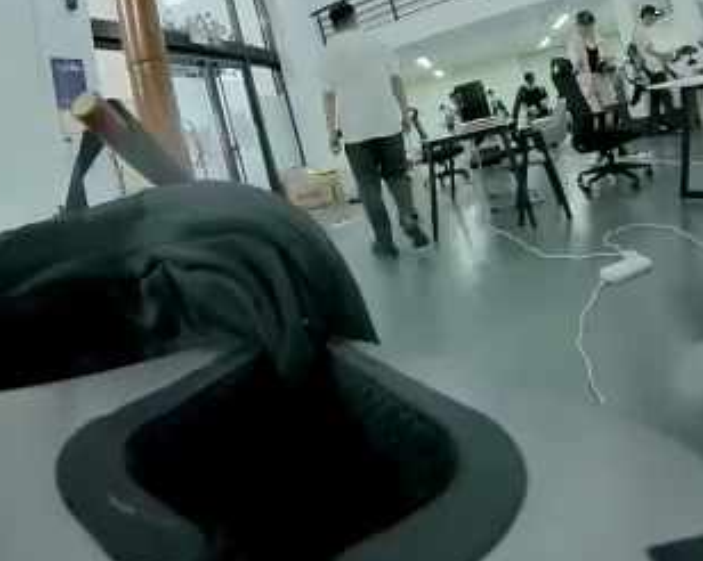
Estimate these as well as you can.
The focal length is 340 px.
How far away from the viewer does the spot at pixel (469, 37) sit (feet)?
Answer:
14.8
What's the z-distance of the spot at pixel (10, 87) from the camera (feet)?
Answer:
4.8
Which has the lower depth value, the spot at pixel (293, 37) or the spot at pixel (37, 42)?
Answer:
spot at pixel (37, 42)
Of the two, the spot at pixel (432, 60) and the spot at pixel (462, 176), which one is farther back?
Answer:
spot at pixel (432, 60)
Tell me the distance between the camera and the spot at pixel (450, 78). Use feet.
Answer:
16.2
